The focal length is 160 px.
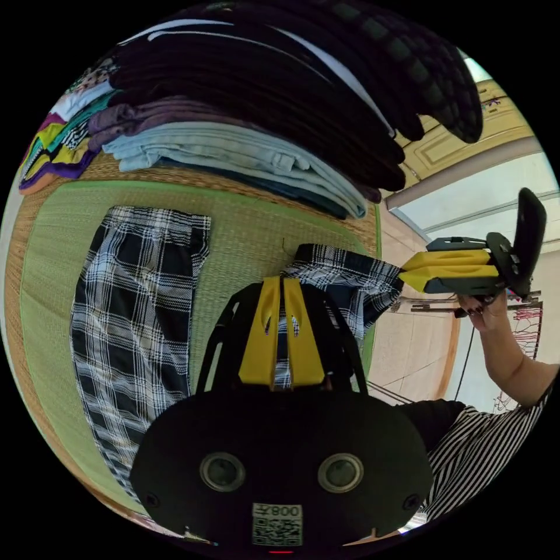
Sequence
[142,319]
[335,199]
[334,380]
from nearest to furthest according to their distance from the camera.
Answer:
[334,380] < [142,319] < [335,199]

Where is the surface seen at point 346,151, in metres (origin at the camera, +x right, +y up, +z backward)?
(0.056, 0.119, -0.112)

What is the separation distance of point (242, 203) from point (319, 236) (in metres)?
0.089

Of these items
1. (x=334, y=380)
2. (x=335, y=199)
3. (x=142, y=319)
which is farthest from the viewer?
(x=335, y=199)

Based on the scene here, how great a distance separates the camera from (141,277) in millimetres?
113

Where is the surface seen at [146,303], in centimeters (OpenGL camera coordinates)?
(-12.2, -1.7, -11.5)

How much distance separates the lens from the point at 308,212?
170 millimetres

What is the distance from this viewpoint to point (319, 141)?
10.4 centimetres

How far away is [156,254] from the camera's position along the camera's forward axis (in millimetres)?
116

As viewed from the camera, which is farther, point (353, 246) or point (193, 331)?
point (353, 246)

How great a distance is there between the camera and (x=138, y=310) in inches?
4.40

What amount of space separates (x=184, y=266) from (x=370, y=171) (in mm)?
199

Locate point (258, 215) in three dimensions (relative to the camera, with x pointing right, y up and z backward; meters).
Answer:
(-0.025, 0.068, -0.153)

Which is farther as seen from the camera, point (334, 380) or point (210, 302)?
point (210, 302)

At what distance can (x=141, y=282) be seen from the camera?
0.371 ft

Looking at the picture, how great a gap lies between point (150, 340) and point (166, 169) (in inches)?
6.87

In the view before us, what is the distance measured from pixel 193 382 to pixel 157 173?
0.220m

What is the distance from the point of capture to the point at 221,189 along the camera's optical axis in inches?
5.56

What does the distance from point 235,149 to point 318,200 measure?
97mm

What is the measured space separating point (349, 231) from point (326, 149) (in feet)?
0.341

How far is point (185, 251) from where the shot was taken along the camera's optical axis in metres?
0.125

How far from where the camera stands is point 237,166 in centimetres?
12.5
